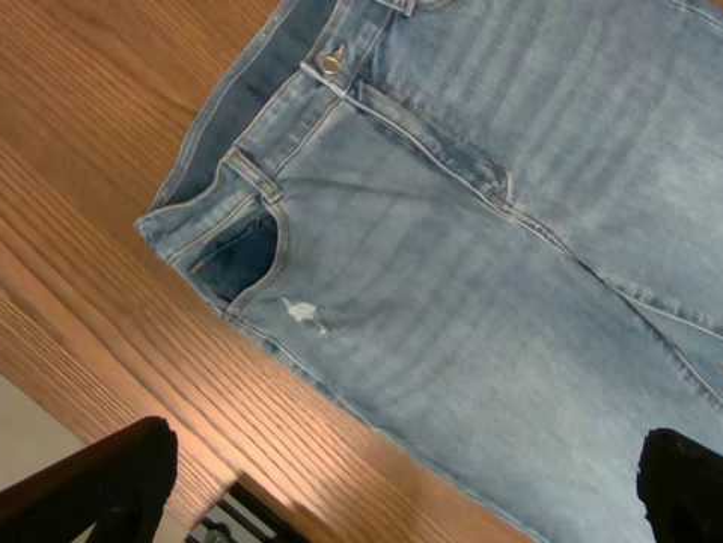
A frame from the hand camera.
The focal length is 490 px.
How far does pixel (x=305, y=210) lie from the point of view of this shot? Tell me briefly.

Approximately 39.1 cm.

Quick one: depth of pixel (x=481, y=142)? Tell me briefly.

Close to 37.3 cm.

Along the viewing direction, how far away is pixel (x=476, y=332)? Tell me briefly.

Close to 38.5 cm.

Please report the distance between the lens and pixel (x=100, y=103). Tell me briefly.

Maybe 40.0 cm.

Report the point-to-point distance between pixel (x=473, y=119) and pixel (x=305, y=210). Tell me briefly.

Roughly 14.9 cm in a straight line.

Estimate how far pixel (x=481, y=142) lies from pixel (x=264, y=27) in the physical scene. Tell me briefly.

About 18.7 cm, straight-line.

